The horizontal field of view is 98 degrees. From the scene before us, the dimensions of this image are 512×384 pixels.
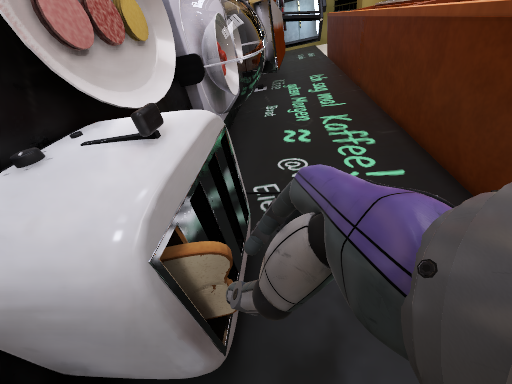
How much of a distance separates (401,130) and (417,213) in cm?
79.2

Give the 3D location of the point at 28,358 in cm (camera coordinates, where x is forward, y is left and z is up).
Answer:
(20.9, 21.6, -15.8)

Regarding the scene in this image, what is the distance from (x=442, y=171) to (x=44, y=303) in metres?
0.694

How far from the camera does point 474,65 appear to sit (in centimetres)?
41.4

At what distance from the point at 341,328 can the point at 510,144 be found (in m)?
0.400

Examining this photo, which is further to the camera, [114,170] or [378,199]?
[114,170]

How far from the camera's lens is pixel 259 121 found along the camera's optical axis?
1.008 metres

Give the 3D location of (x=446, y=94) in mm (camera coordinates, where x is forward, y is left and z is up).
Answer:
(495, -428, 219)

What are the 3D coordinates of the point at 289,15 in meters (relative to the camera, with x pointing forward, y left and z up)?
(2.134, -0.324, 1.707)

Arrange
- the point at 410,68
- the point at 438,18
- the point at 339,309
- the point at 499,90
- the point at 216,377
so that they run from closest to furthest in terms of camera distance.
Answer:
1. the point at 216,377
2. the point at 339,309
3. the point at 499,90
4. the point at 438,18
5. the point at 410,68

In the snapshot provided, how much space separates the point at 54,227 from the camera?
0.140 m

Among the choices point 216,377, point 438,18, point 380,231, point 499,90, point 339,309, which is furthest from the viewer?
point 438,18

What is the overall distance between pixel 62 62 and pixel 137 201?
0.865ft

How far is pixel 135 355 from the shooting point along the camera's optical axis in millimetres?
181

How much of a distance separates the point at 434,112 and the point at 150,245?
0.686m

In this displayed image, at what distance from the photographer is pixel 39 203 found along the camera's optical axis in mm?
155

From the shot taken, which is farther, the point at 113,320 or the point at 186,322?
the point at 186,322

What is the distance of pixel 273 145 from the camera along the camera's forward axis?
31.09 inches

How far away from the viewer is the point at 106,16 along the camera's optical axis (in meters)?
0.343

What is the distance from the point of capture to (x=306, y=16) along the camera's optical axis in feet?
7.039

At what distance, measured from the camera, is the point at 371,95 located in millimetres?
963

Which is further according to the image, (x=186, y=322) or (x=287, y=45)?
(x=287, y=45)

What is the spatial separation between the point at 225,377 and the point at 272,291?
0.910 ft
